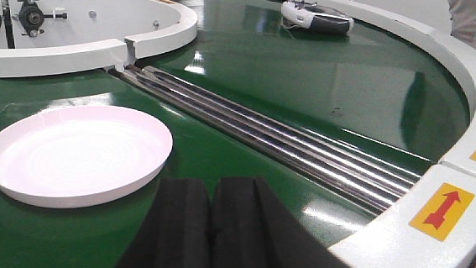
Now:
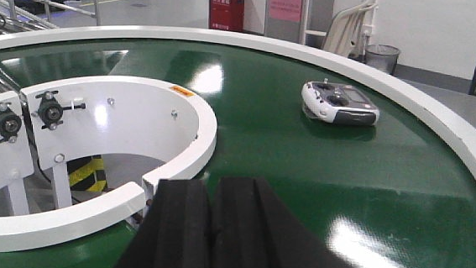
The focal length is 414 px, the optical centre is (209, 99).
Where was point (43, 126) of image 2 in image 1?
[23, 33]
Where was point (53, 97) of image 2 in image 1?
[34, 2]
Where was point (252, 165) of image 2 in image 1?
[231, 48]
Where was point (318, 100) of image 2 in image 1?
[296, 8]
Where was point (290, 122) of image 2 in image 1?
[269, 29]
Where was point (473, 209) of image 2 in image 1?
[437, 77]
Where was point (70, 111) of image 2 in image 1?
[52, 20]
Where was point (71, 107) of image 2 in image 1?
[53, 16]
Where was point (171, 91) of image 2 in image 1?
[154, 1]
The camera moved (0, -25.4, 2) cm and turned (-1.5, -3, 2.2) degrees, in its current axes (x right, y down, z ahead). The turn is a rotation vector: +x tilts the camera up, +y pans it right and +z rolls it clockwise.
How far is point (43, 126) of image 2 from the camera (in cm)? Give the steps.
Same point in image 1: (23, 33)
Lens distortion: small
Without the rotation = (23, 33) rotated by (1.5, 3, -2.2) degrees = (45, 30)
Shift in y = 30 - 126 = -96 px
Pixels from centre = 30 - 99 = -69 px
Depth = (focal length · move down - pixels from centre · move ahead) / shift = (414 · (-25.4) - (-69) · 2) / (-96) = (-10515.6 - (-138)) / (-96) = -10377.6 / (-96) = 108.1 cm
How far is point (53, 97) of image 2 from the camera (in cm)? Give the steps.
Same point in image 1: (34, 2)
Lens distortion: small
Without the rotation = (34, 2) rotated by (1.5, 3, -2.2) degrees = (54, -1)
Shift in y = -1 - 97 = -98 px
Pixels from centre = -1 - 99 = -100 px
Depth = (focal length · move down - pixels from centre · move ahead) / shift = (414 · (-25.4) - (-100) · 2) / (-98) = (-10515.6 - (-200)) / (-98) = -10315.6 / (-98) = 105.3 cm
